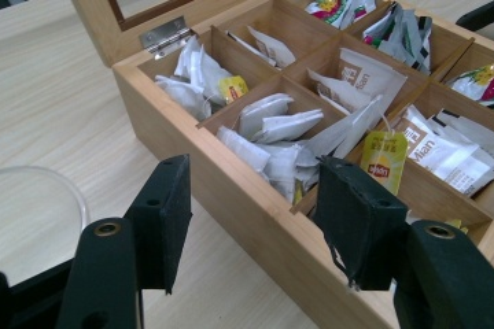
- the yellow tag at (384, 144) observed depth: 148 mm.
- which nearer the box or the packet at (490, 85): The box.
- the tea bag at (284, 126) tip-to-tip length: 38 mm.
